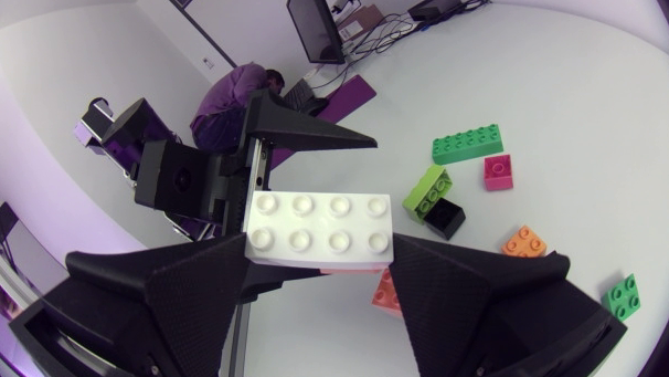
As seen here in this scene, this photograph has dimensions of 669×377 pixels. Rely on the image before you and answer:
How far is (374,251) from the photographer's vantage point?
4.25 inches

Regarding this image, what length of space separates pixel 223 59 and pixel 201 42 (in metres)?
0.326

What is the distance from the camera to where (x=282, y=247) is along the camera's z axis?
110 mm

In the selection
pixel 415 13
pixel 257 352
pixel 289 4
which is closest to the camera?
pixel 257 352

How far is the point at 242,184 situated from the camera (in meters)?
0.169

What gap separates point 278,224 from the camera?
0.113 m

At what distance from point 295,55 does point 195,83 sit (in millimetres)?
1063

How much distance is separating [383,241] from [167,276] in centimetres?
8.8

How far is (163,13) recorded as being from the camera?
1.725 meters

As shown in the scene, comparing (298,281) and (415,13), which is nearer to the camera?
(298,281)

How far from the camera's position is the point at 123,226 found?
92.0cm

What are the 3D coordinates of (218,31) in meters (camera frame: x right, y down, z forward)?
(-1.183, -1.595, 2.004)

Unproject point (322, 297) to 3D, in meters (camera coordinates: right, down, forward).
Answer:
(-0.013, 0.135, 0.290)

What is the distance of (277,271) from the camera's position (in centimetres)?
14.0

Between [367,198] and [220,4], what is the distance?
276.4 centimetres

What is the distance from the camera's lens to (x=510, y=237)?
19.2 centimetres

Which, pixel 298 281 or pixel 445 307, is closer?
pixel 445 307
